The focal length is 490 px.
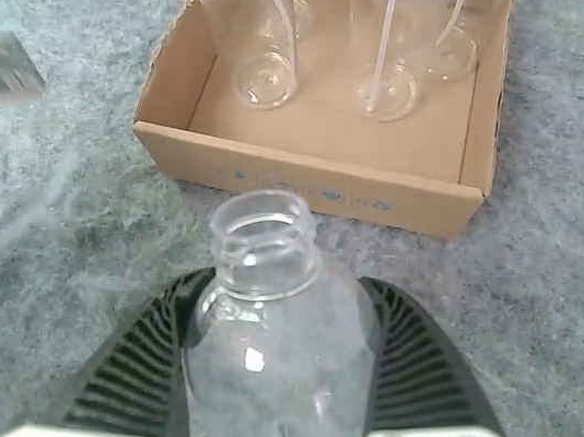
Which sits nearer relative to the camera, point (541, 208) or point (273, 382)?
point (273, 382)

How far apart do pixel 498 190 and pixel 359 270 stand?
0.281 ft

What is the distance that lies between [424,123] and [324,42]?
0.083 meters

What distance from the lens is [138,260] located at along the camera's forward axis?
260 mm

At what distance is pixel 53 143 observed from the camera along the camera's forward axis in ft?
0.959

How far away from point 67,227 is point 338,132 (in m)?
0.158

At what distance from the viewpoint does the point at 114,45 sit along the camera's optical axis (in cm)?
31.6

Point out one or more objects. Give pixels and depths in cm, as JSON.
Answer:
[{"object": "open bottle", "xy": [275, 375], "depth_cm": 10.9}]

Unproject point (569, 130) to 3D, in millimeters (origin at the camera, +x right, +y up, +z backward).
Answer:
(152, 48, -267)

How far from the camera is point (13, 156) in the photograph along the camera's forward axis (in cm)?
29.1

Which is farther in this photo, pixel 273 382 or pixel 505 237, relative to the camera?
pixel 505 237

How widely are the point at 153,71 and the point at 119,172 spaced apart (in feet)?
0.228

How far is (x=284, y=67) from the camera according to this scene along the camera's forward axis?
292 mm

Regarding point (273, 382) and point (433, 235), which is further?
point (433, 235)

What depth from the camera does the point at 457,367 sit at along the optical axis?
96mm

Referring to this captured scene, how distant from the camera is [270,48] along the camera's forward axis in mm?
289

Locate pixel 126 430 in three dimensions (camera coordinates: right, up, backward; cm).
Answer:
(-2.8, -3.6, -8.4)

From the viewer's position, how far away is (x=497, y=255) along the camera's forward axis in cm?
24.5
